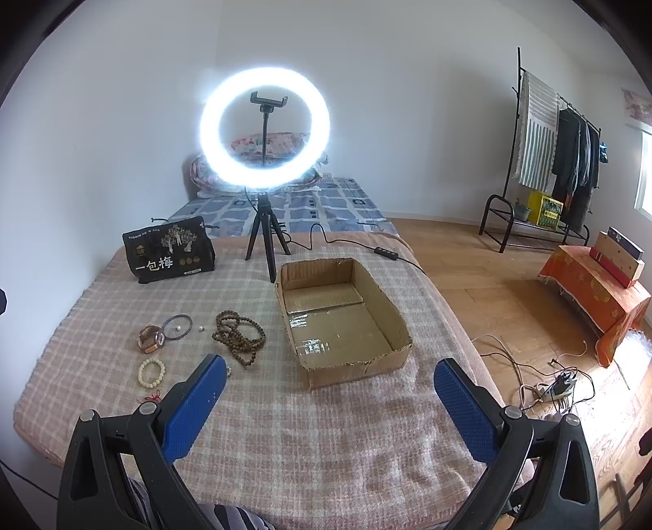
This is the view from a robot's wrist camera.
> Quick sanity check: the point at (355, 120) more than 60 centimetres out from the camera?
Yes.
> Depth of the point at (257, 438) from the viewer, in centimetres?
Around 27.5 centimetres.
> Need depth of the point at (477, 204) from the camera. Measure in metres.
Around 1.860 metres.
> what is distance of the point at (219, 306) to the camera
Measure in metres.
Around 0.483 metres.
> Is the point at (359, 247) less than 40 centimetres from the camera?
No.
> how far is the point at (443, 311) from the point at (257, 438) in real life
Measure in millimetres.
Around 439 millimetres.
